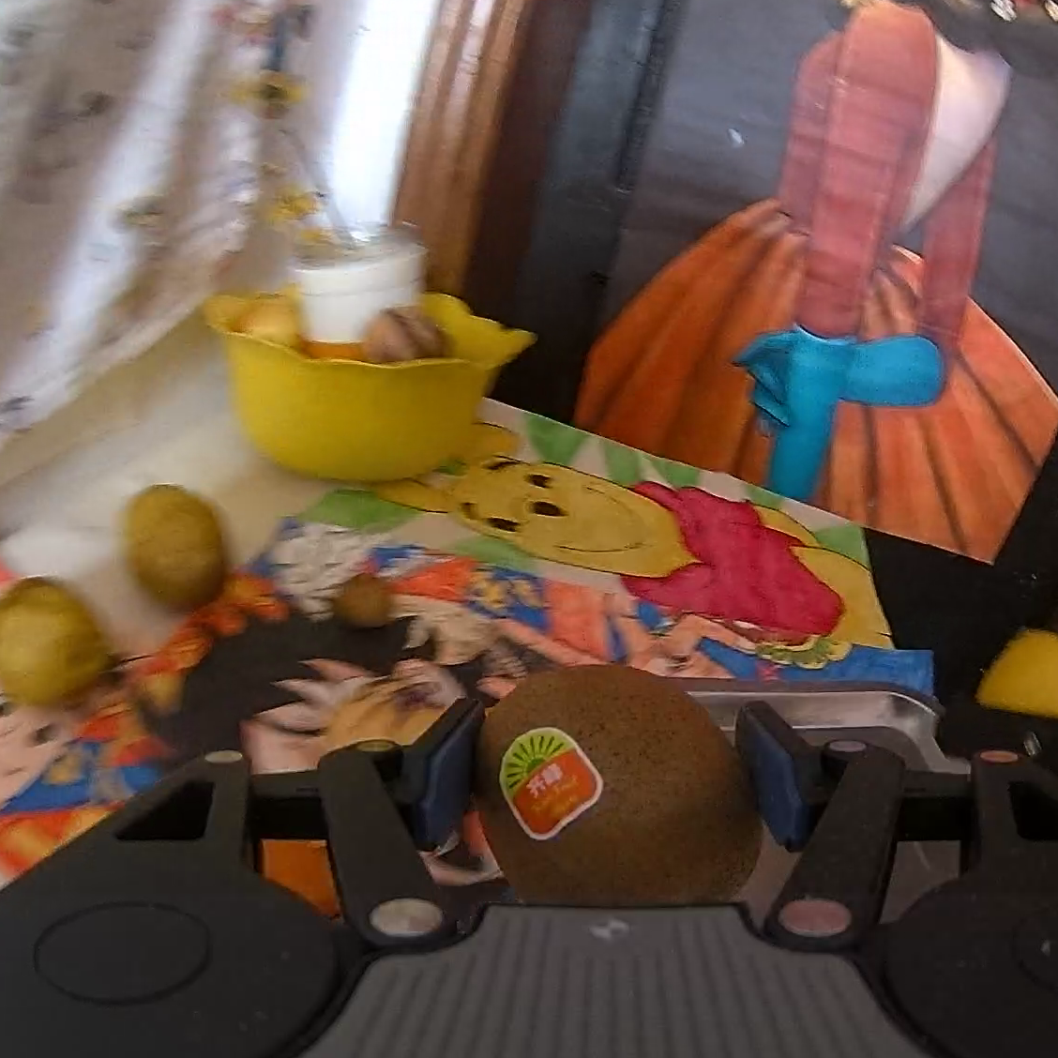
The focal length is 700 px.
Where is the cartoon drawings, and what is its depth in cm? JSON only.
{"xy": [606, 544], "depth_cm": 44.6}
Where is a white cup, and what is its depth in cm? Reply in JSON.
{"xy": [357, 291], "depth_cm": 36.6}
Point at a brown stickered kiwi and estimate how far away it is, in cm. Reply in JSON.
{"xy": [615, 788], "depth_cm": 12.0}
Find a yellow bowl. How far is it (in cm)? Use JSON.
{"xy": [357, 403], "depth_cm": 36.8}
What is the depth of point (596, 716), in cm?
13.1
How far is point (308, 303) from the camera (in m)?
0.38
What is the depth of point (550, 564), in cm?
38.8
